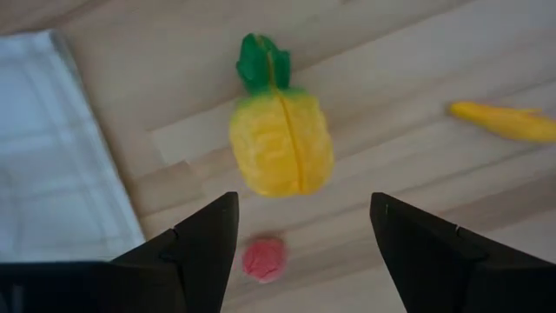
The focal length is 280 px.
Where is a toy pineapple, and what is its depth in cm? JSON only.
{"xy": [279, 134], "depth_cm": 12.3}
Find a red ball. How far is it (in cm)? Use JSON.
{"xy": [265, 252], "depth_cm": 17.8}
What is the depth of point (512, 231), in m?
0.194
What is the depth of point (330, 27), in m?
0.148
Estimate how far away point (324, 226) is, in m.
0.187
